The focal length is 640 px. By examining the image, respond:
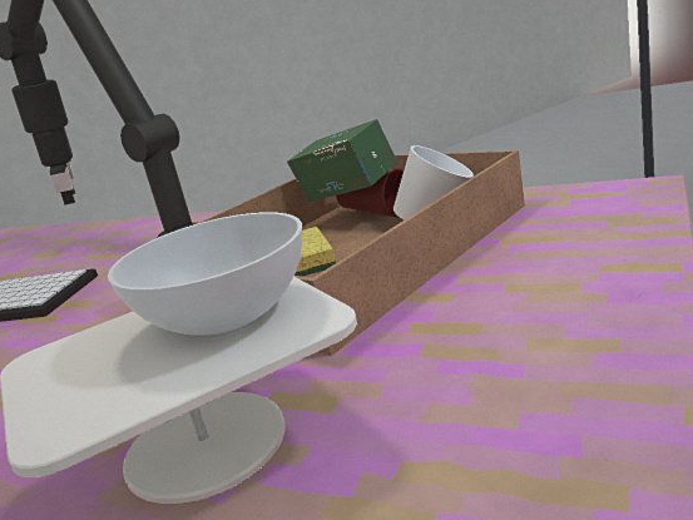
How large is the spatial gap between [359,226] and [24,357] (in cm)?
51.2

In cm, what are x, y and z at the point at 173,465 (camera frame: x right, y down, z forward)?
(-12.4, 14.8, 45.5)

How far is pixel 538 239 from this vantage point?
0.73m

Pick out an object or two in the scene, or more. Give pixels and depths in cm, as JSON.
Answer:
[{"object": "cup", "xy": [427, 179], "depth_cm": 76.9}, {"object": "bowl", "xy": [206, 258], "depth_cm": 51.8}, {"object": "box", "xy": [343, 162], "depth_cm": 82.1}]

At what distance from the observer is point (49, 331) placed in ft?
2.53

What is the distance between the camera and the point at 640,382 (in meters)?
0.45

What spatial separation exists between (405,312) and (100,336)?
11.19 inches

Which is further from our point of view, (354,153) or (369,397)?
(354,153)

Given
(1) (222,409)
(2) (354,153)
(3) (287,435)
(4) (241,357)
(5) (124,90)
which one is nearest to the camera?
(4) (241,357)

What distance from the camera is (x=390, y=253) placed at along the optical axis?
2.062 feet

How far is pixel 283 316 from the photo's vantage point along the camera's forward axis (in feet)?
1.48

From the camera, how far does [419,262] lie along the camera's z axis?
0.67 metres

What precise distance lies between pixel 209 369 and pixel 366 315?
0.767ft

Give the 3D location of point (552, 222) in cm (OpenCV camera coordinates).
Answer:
(24.6, -4.5, 76.9)

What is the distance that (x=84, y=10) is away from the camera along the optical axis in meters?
0.87

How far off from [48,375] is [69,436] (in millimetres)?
98

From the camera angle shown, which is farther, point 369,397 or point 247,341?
point 369,397

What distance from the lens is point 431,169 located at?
76.2 cm
